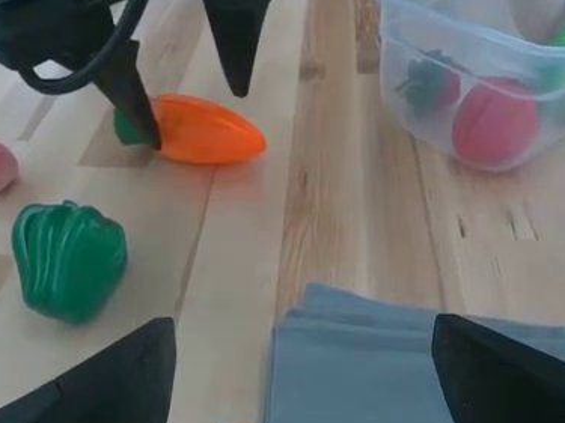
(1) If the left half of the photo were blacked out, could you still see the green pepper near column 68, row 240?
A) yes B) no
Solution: B)
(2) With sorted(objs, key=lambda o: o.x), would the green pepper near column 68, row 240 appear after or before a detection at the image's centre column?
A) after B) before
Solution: B)
